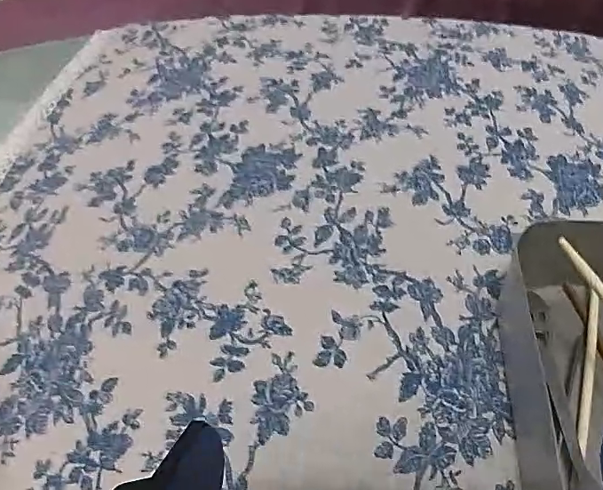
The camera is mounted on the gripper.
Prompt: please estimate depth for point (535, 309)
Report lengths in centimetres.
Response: Roughly 28.4 cm

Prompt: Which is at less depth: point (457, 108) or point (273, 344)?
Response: Point (273, 344)

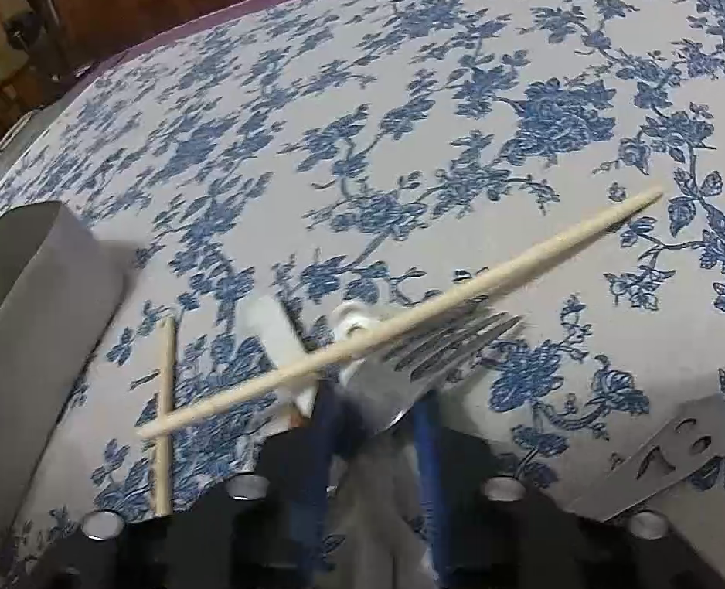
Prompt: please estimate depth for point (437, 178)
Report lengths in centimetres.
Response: Roughly 19.1 cm

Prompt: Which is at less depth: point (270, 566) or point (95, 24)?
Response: Point (270, 566)

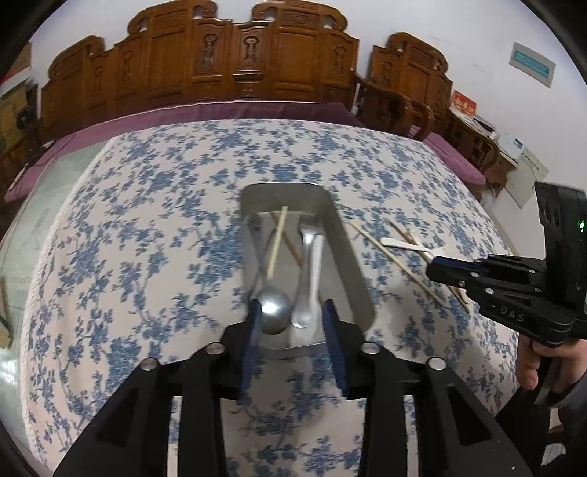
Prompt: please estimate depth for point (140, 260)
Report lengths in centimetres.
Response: Roughly 25.2 cm

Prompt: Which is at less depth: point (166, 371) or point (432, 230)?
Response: Point (166, 371)

